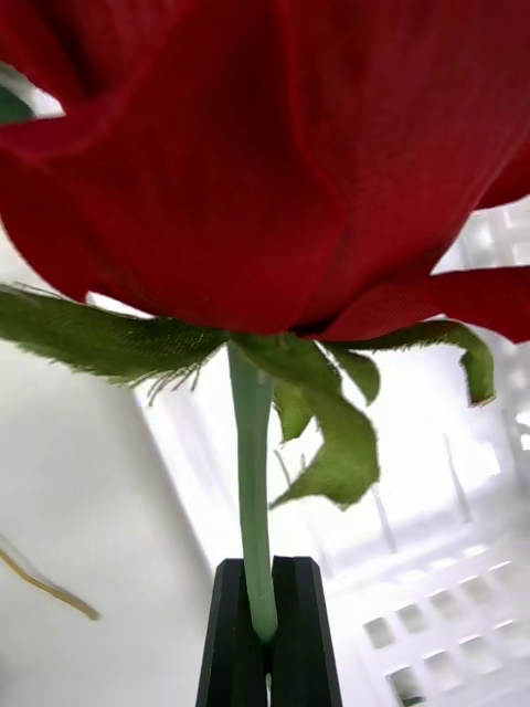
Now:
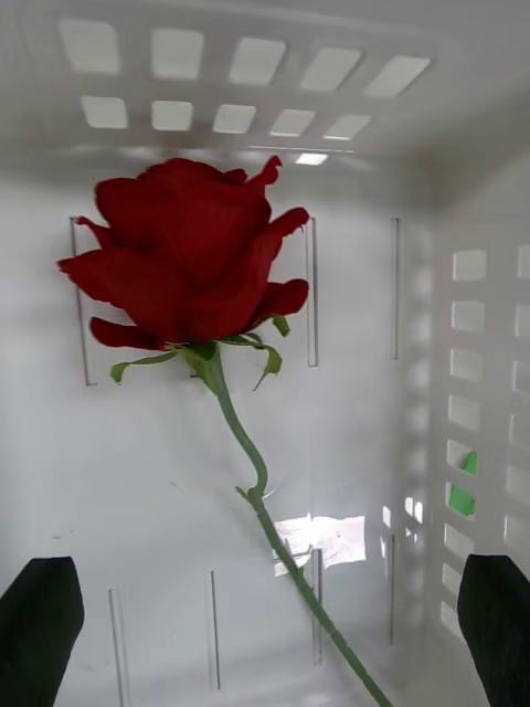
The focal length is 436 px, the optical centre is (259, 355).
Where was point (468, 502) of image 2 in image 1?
out of view
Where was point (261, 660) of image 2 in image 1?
[420, 526]
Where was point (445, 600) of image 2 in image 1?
out of view
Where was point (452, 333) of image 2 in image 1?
[509, 233]
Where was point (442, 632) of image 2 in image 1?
out of view
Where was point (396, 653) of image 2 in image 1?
out of view
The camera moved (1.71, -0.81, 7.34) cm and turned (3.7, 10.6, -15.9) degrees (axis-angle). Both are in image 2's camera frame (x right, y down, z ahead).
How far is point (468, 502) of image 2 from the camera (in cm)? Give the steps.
Match in image 1: out of view, so can't triangulate
Estimated depth ≈ 22.5 cm
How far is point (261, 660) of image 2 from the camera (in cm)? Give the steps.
Match in image 1: (420, 526)
Lens distortion: small
Without the rotation = (420, 526) rotated by (-3.7, -10.6, 15.9) degrees = (282, 578)
Disparity in y = 578 - 660 = -82 px
Pixels from centre = 578 - 355 = 223 px
Depth = (focal length × move down - pixels from centre × move ahead) / disparity = (436 × (-0.81) - 223 × 7.34) / (-82) = (-353.16 - 1636.82) / (-82) = -1989.98 / (-82) = 24.3 cm
